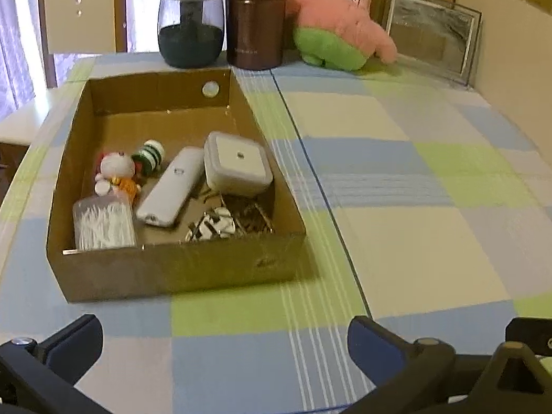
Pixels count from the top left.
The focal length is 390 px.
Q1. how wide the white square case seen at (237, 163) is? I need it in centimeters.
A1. The white square case seen at (237, 163): about 6.7 cm.

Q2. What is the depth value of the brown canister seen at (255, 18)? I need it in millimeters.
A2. Looks like 626 mm.

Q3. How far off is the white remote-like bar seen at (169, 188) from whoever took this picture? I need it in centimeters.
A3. The camera is 40.8 cm from the white remote-like bar seen at (169, 188).

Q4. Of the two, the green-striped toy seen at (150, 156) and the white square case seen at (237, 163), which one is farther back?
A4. The green-striped toy is deeper.

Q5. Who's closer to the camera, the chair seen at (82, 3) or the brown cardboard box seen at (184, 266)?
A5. That's the brown cardboard box.

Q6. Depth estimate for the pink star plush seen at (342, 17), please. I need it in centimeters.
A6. I'd estimate 61.4 cm.

